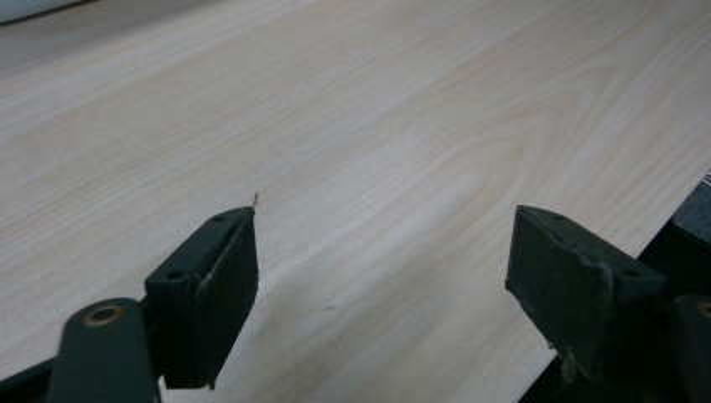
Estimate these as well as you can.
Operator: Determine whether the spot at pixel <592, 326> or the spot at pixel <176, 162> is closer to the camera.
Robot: The spot at pixel <592, 326> is closer to the camera.
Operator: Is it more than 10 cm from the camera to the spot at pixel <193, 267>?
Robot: No.
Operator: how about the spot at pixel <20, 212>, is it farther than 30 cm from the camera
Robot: No.
